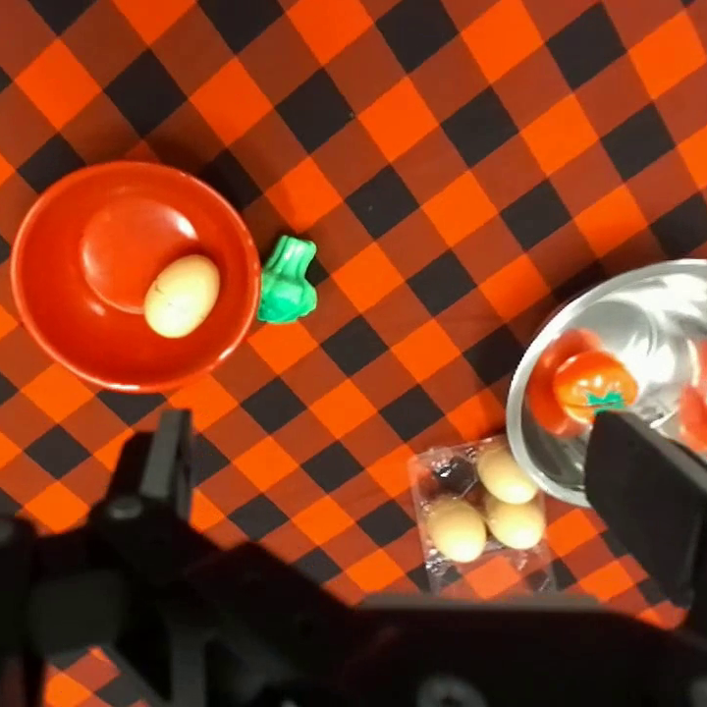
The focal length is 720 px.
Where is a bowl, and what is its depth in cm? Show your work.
Pixel: (53, 284)
Opposite edges: (47, 188), (221, 362)
Size in pixels = sqrt((221 - 47)^2 + (362 - 188)^2) = 246 px
True size: about 16.1 cm
Depth = focal length * true size / size in pixels = 720 * 16.1 / 246 = 47.1 cm
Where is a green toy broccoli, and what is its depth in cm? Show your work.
Pixel: (288, 284)
Opposite edges: (285, 323), (295, 237)
Size in pixels = sqrt((295 - 285)^2 + (323 - 237)^2) = 87 px
True size: about 6.1 cm
Depth = focal length * true size / size in pixels = 720 * 6.1 / 87 = 50.5 cm
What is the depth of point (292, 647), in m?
0.081
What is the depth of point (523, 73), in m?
0.478
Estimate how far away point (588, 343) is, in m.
0.504
